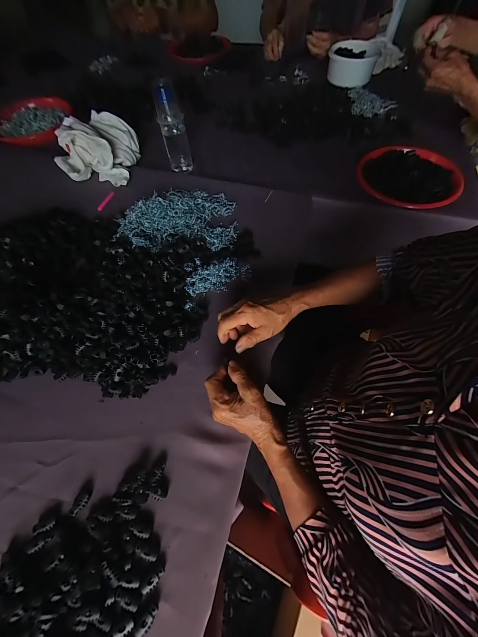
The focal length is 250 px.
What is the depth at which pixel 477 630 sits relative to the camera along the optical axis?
0.449ft

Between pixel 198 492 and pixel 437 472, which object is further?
pixel 198 492

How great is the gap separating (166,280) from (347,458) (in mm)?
388

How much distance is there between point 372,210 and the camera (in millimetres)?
601

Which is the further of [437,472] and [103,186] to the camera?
[103,186]

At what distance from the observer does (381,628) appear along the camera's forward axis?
0.704ft

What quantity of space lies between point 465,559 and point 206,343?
1.162 feet

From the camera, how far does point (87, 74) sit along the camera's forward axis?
100.4 centimetres

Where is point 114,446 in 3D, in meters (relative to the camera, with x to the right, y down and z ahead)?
(-0.181, 0.186, 0.364)

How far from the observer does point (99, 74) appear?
1.039 m

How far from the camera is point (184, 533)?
1.035ft

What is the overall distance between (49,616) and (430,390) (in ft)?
1.499

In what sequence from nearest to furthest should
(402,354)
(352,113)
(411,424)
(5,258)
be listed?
(411,424) < (402,354) < (5,258) < (352,113)

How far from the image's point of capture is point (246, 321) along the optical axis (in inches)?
14.53

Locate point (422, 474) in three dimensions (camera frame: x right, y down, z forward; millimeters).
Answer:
(131, 111, 178)

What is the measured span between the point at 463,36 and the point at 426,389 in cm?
94.8

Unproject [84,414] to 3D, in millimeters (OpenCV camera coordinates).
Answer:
(-237, 148, 385)

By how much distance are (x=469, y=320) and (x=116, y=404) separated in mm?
442

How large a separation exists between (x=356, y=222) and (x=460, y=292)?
45.4 cm

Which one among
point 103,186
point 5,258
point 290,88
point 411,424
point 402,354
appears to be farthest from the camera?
point 290,88

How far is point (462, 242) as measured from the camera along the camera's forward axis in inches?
10.85

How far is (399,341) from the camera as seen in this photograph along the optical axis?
0.258 m

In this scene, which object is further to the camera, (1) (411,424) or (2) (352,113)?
(2) (352,113)
